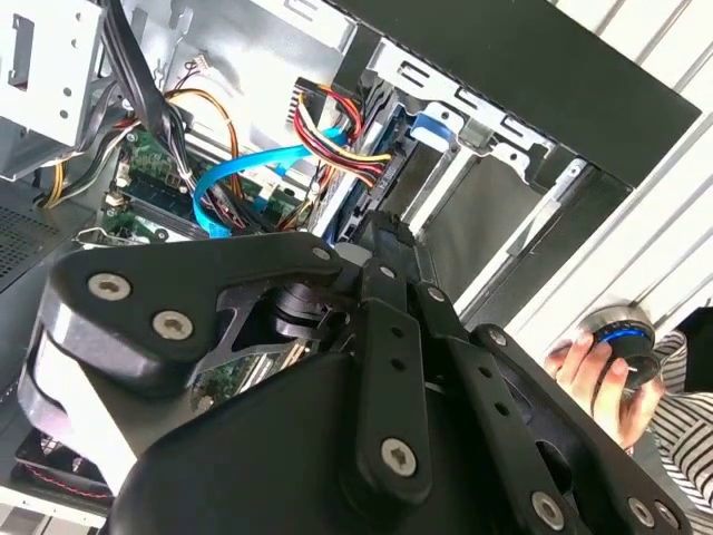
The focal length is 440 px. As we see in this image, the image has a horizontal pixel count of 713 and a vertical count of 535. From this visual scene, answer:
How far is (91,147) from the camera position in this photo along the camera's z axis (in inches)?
13.71

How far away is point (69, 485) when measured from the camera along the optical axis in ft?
1.094

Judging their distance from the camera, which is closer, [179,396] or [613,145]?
[179,396]

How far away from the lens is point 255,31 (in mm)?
309

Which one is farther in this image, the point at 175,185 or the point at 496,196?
the point at 175,185

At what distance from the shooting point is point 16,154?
0.216 meters

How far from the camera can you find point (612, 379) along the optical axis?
0.389 metres

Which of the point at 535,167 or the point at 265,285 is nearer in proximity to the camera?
the point at 265,285

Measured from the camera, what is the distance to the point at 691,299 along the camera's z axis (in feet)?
1.392

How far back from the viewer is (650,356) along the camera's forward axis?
0.403 meters

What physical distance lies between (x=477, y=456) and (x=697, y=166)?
1.298ft

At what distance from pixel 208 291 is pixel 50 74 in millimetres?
158

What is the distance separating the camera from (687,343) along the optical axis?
649 millimetres

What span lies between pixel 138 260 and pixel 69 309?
0.057 feet

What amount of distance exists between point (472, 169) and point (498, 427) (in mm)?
293

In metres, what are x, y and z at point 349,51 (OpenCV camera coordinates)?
(-0.002, -0.079, 0.162)

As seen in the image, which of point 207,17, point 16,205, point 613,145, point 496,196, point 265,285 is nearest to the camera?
point 265,285

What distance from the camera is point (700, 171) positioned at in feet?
1.170

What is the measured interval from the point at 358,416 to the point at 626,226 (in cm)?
40.1

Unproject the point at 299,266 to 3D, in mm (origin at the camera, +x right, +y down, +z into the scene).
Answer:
(-13, 0, 103)

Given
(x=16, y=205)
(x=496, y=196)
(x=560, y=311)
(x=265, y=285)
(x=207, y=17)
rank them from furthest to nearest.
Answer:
(x=560, y=311) → (x=16, y=205) → (x=207, y=17) → (x=496, y=196) → (x=265, y=285)

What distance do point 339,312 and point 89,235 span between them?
0.328 m

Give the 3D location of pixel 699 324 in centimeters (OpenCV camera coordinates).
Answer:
(51.0, 8.8, 64.6)
